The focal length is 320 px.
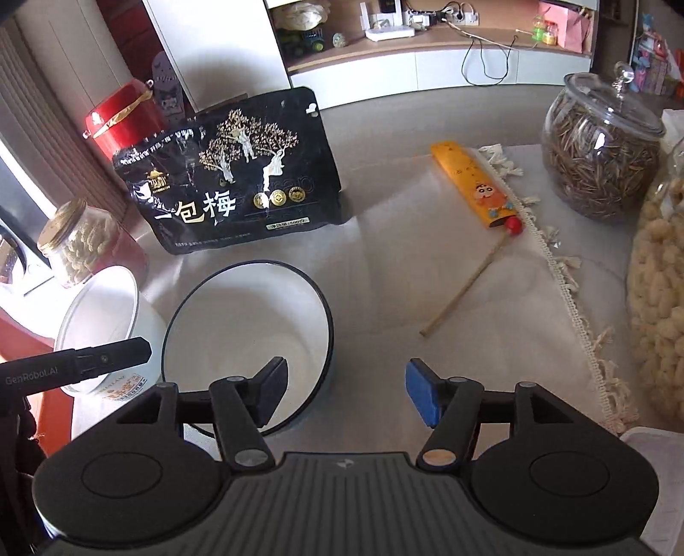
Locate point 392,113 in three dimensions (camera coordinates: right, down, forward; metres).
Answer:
(0.206, -0.771, 1.236)

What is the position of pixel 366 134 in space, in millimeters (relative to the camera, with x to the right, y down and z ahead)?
(82, -620, 1176)

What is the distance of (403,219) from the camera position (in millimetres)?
341

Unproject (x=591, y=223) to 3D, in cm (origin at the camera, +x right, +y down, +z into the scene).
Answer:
(29.2, -7.8, 29.0)

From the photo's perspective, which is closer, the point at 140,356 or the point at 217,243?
the point at 140,356

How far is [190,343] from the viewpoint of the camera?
0.789 feet

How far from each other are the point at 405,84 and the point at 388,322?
55.81 inches

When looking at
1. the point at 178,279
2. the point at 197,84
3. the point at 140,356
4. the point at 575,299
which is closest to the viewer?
the point at 140,356

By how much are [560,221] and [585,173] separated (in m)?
0.07

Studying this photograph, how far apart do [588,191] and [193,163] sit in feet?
1.37

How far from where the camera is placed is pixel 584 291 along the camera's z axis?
9.97 inches

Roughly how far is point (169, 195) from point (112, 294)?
13.1 cm

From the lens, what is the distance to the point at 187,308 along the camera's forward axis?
0.24 meters

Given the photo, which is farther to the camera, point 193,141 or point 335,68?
point 335,68

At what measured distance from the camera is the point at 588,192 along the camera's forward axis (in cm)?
26.0

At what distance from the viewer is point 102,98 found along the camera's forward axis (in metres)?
0.84

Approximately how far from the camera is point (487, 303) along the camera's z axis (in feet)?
0.88

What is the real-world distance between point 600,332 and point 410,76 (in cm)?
144.0

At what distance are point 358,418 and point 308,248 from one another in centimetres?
18.6

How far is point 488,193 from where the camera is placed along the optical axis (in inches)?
12.34

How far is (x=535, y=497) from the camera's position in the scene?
3.8 centimetres

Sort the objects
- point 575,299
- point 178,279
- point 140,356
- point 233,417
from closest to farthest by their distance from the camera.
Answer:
point 233,417 → point 140,356 → point 575,299 → point 178,279

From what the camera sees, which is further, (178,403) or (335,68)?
(335,68)
